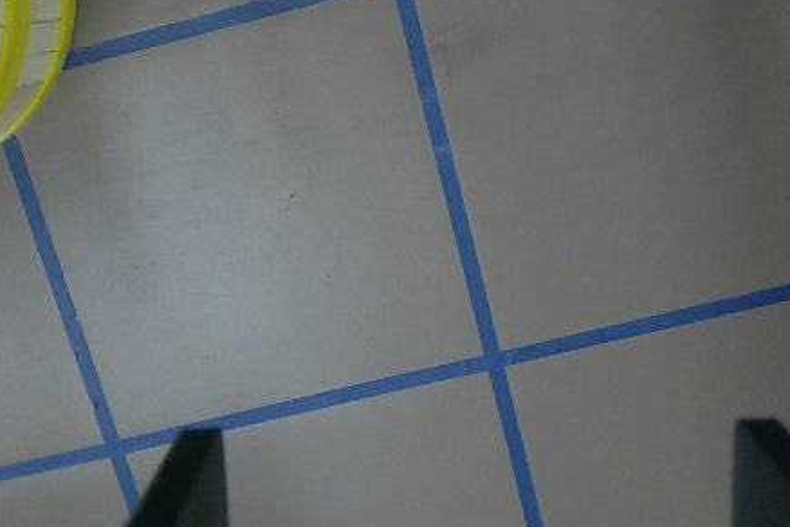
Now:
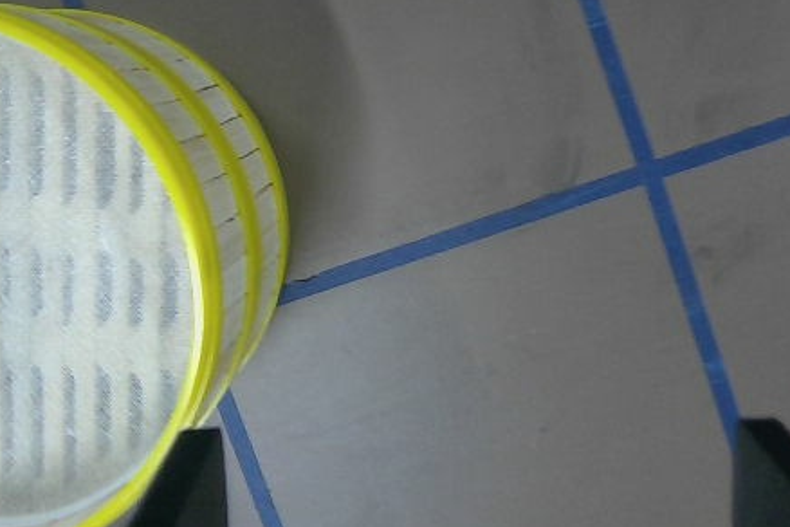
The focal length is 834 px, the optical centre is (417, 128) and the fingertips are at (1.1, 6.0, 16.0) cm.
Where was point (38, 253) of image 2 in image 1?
out of view
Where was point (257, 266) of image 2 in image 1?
[20, 7]
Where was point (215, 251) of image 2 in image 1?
out of view
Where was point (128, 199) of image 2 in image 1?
out of view
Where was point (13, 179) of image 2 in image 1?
out of view
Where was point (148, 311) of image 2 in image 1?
out of view
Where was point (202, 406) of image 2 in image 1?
out of view
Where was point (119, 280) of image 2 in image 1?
out of view
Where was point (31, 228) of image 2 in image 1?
out of view
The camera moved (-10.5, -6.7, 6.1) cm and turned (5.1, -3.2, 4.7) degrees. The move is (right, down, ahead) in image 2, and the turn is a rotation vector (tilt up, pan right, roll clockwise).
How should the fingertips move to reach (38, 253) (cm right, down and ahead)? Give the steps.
In image 1: out of view, so can't triangulate
Estimated depth ≈ 34.1 cm
Right of the camera = (x − centre x) × depth ÷ focal length = (38 − 417) × 34.1 ÷ 834 = -15.5 cm
Down from the camera = (y − centre y) × depth ÷ focal length = (253 − 128) × 34.1 ÷ 834 = 5.1 cm
Offset = (right, down, depth) − fingertips = (-15.5, 5.1, 34.1) − (1.1, 6.0, 16.0) = (-16.6, -0.9, 18.1) cm
Between the fingers? no
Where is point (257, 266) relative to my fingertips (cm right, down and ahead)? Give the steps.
In image 1: (20, 7)
Lens distortion: small
Without the rotation = (20, 7) rotated by (-5.1, 3.2, -4.7) degrees = (73, 114)
Disparity in x = 73 − 257 = -184 px
Pixels from centre = 73 − 417 = -344 px
Depth = (focal length × move right − pixels from centre × move ahead) ÷ disparity = (834 × (-10.5) − (-344) × 6.1) ÷ (-184) = (-8757 − (-2098.4)) ÷ (-184) = -6658.6 ÷ (-184) = 36.2 cm
Right of the camera = (x − centre x) × depth ÷ focal length = (257 − 417) × 36.2 ÷ 834 = -6.9 cm
Down from the camera = (y − centre y) × depth ÷ focal length = (266 − 128) × 36.2 ÷ 834 = 6.0 cm
Offset = (right, down, depth) − fingertips = (-6.9, 6.0, 36.2) − (1.1, 6.0, 16.0) = (-8.0, 0.0, 20.2) cm
Between the fingers? no
